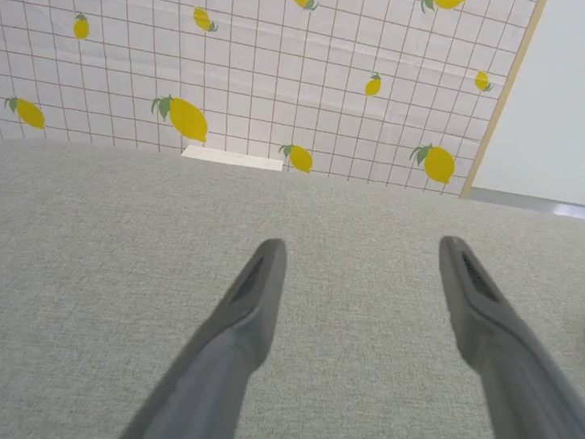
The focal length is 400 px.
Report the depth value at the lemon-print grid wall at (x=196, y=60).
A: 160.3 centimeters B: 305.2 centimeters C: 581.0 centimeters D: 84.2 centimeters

D: 84.2 centimeters

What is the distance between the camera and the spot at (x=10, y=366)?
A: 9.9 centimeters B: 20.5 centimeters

B: 20.5 centimeters

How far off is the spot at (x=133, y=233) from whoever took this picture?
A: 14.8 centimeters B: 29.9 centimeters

B: 29.9 centimeters

